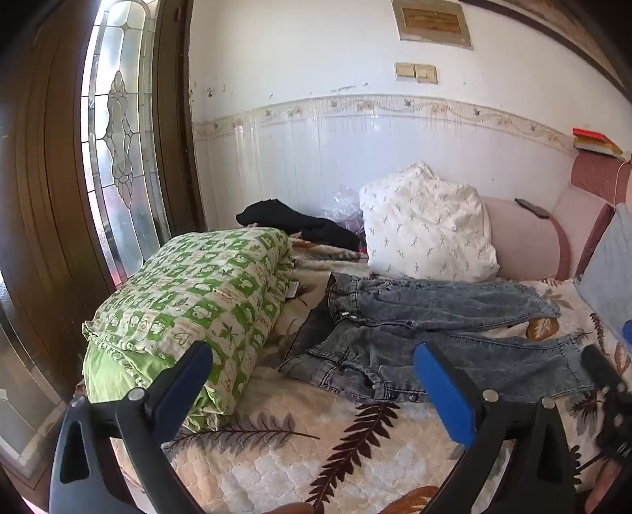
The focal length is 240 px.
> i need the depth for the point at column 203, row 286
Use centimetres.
Its depth is about 31.1 centimetres.
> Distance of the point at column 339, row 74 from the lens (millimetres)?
I'd estimate 747 millimetres.
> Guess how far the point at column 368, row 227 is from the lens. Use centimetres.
The camera is 67.1 centimetres from the point at column 368, row 227.
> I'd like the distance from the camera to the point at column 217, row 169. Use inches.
It's about 43.4 inches away.
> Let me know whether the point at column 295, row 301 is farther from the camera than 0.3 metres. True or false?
true
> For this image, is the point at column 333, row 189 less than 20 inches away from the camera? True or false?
false
